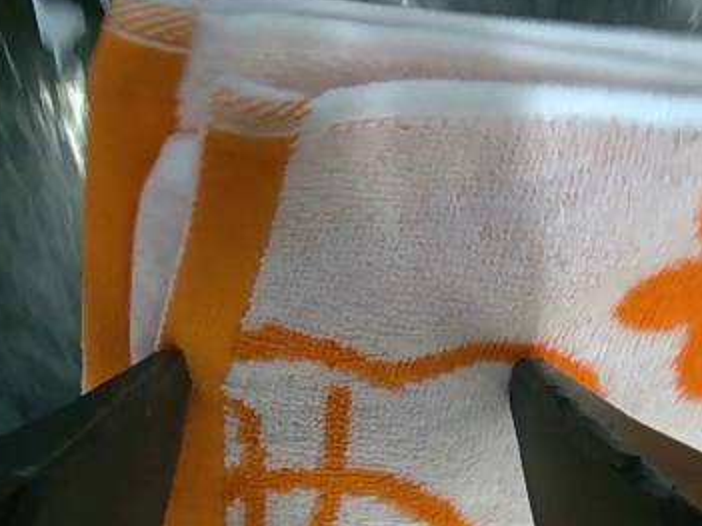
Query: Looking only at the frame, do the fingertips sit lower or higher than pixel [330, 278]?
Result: Lower.
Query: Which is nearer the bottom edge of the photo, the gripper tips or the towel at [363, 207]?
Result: The gripper tips.
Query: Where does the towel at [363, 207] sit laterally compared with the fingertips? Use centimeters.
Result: Right: 0.3 centimeters.
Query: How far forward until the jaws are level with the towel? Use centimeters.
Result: About 1.1 centimeters.
